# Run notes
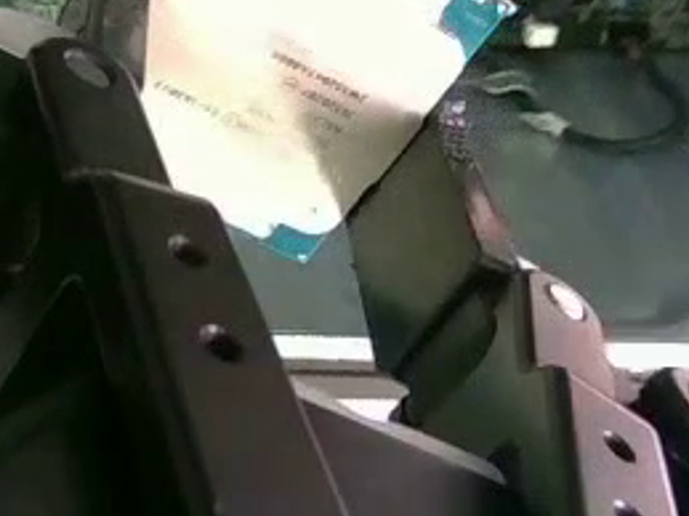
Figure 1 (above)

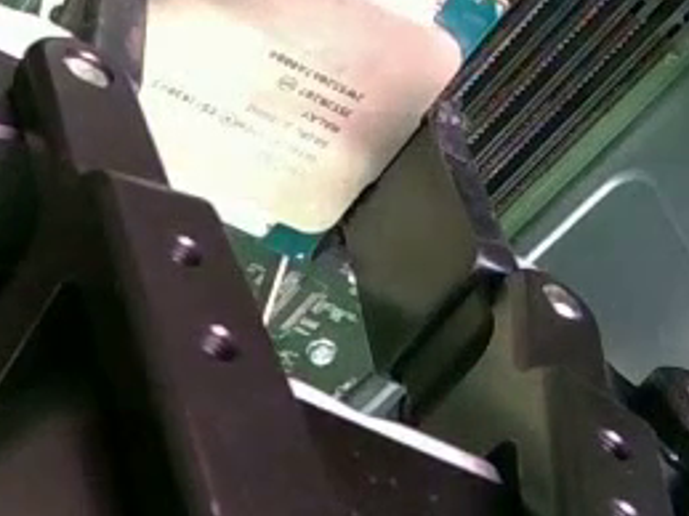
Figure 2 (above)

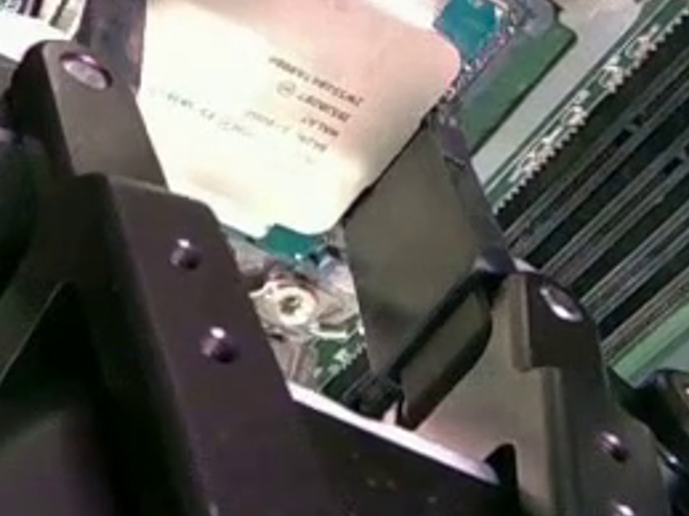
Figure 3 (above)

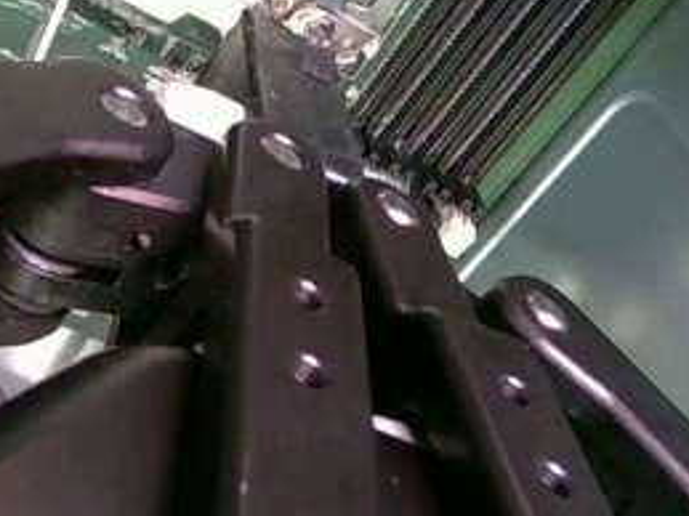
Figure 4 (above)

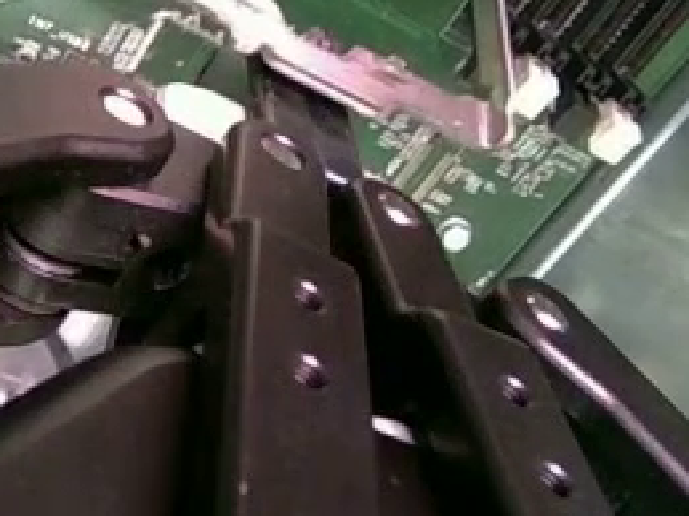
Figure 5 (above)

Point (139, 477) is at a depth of 8 centimetres.
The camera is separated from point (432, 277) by 12 centimetres.
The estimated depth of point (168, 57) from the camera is 20 centimetres.
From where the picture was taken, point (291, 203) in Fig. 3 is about 15 centimetres away.
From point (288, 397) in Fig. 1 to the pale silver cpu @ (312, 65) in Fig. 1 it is 7 centimetres.
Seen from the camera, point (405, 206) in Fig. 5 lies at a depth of 13 centimetres.
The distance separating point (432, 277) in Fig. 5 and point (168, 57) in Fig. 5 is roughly 10 centimetres.
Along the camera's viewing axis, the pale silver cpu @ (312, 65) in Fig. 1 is 14 centimetres out.
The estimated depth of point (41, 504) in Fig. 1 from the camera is 7 centimetres.
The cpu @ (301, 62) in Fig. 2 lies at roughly 15 centimetres from the camera.
